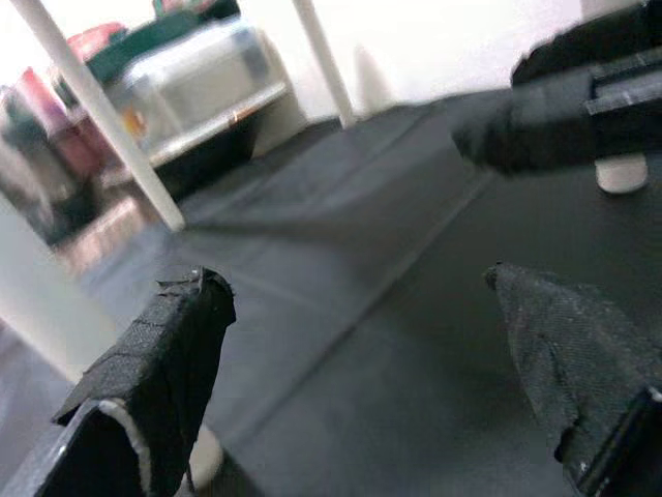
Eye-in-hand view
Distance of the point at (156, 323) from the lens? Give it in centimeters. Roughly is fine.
7 centimeters.
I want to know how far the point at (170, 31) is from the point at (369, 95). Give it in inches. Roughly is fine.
16 inches.
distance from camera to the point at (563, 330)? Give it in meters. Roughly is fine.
0.07 meters.
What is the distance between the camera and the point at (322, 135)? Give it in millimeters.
736 millimeters.
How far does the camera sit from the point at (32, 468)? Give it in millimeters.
54 millimeters.
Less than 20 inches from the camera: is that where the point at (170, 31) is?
No.
